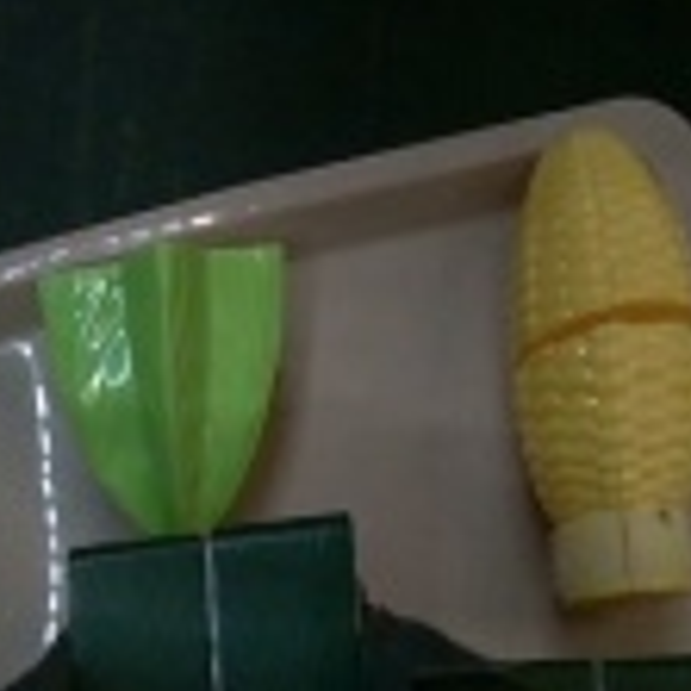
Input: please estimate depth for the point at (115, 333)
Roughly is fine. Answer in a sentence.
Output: Looking through the camera, the point at (115, 333) is about 219 mm away.
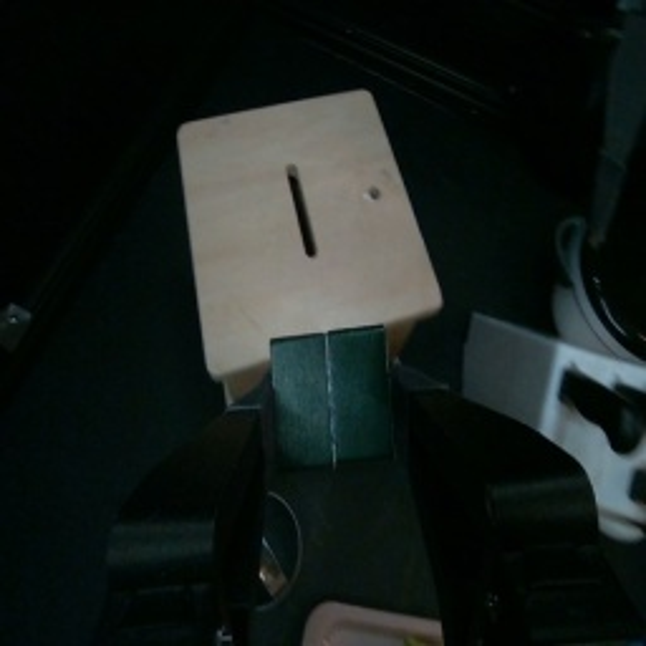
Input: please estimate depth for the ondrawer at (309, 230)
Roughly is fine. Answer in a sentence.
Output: Looking through the camera, the ondrawer at (309, 230) is about 244 mm away.
